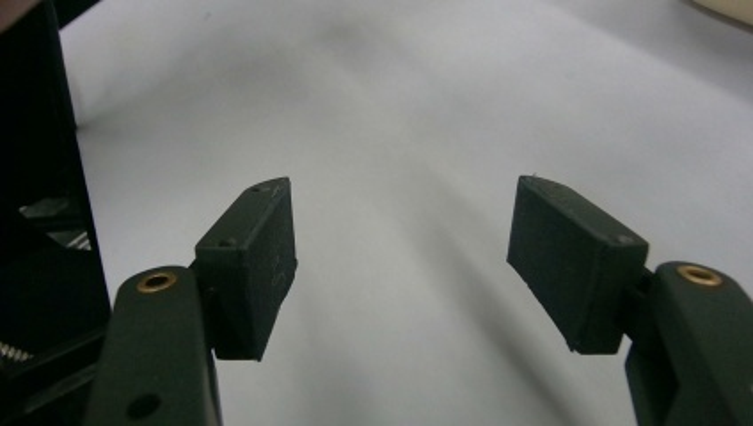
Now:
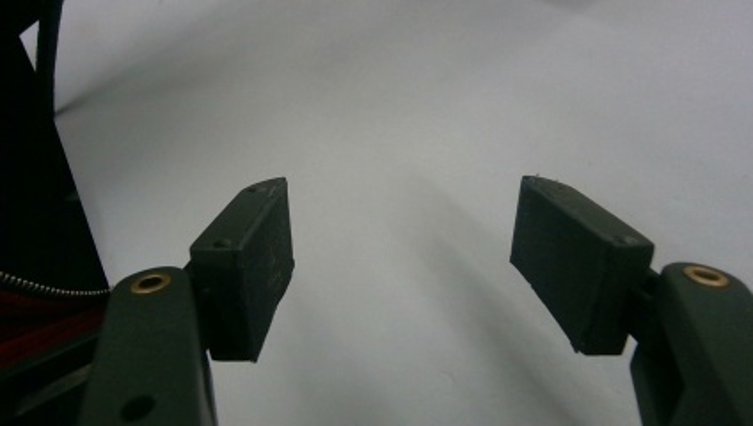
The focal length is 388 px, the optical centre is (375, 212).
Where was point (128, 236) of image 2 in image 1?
hidden
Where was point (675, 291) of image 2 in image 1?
on the gripper
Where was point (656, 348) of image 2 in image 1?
on the gripper
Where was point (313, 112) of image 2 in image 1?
[396, 207]
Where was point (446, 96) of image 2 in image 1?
hidden
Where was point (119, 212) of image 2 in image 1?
hidden
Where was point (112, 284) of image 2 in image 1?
hidden
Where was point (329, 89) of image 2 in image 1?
[417, 176]
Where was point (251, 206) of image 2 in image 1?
on the gripper
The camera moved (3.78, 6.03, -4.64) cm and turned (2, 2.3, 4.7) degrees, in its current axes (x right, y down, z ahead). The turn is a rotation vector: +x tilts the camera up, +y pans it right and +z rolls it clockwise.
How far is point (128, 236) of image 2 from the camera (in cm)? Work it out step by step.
Match in image 1: hidden, so can't triangulate
Estimated depth: about 21.7 cm
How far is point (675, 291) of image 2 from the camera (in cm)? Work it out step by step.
Match in image 1: it moves with the camera, so can't triangulate
Estimated depth: about 6.4 cm
